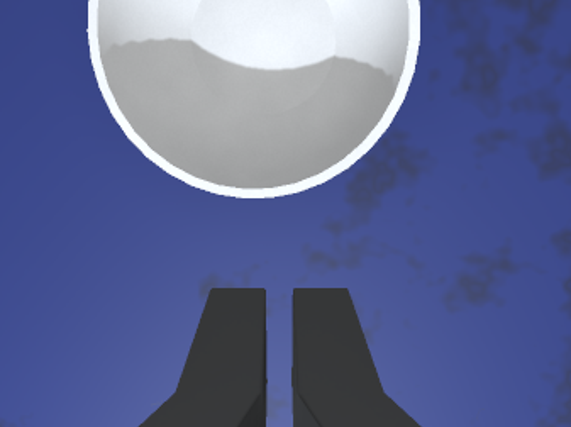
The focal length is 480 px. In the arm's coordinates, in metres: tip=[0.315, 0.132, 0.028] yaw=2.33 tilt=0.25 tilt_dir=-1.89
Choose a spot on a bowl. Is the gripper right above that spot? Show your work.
Bowl: pixel (253, 22)
Spot straight below the gripper: (309, 199)
Gap right in the picture ≈ -0.020 m
Gap up in the picture ≈ 0.063 m
Picture right, in the arm's axes = (cos(yaw), sin(yaw)) = (cos(2.33), sin(2.33)) = (-0.688, 0.725)
Picture up, in the arm's axes = (-sin(yaw), cos(yaw)) = (-0.725, -0.688)
Move = gap right × picture right + gap up × picture up = -0.020 × (-0.688, 0.725) + 0.063 × (-0.725, -0.688) = (-0.032, -0.058) m
New position = tip + move = (0.315, 0.132) + (-0.032, -0.058) = (0.283, 0.074) m
Length of the move = √((-0.032)² + (-0.058)²) = 0.066 m
Lined up (within 0.02 m)? 0.066 ≥ 0.02, so no
